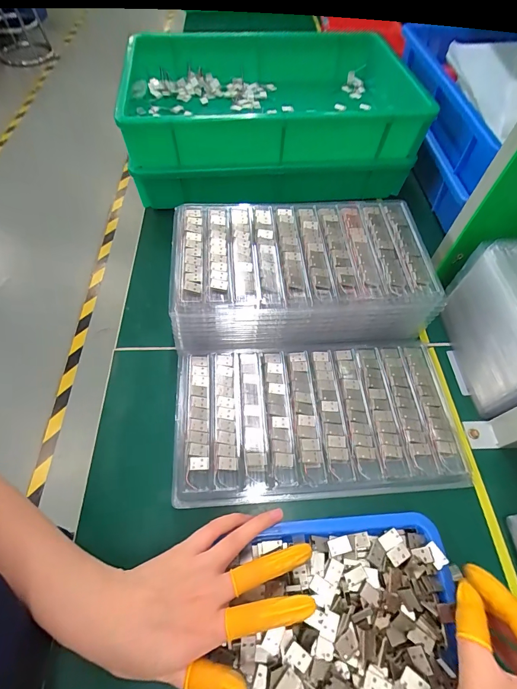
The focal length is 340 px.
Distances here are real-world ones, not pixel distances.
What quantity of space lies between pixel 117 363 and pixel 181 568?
244 millimetres

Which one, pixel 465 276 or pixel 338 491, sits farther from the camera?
pixel 465 276

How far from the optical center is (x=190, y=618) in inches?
9.72

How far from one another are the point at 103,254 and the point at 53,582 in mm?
1578

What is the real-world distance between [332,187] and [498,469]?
43.8 centimetres

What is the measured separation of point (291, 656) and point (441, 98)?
0.70m

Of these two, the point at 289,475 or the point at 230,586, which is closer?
the point at 230,586

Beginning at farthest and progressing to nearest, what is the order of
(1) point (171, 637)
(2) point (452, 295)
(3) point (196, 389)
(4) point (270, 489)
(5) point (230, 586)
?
(2) point (452, 295), (3) point (196, 389), (4) point (270, 489), (5) point (230, 586), (1) point (171, 637)

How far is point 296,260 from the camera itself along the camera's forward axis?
1.267 ft

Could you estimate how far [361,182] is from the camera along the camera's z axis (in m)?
0.53

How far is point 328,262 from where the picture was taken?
0.39 metres

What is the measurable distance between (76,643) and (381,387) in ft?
1.13

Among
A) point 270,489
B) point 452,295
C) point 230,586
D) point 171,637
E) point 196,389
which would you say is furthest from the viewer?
point 452,295

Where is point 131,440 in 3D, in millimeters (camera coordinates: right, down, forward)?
(-141, 107, 378)

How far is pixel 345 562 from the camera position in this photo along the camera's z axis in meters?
0.29

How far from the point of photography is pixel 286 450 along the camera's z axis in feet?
1.13

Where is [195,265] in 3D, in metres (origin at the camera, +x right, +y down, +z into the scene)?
(-0.070, -0.088, 0.378)

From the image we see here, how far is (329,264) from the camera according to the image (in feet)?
1.26

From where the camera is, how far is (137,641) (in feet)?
0.78

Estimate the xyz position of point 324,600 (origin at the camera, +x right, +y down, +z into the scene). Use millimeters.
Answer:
(54, 207, 275)

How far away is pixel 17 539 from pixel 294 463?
24.1 cm

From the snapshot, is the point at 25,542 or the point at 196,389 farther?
the point at 196,389

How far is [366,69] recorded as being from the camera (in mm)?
602
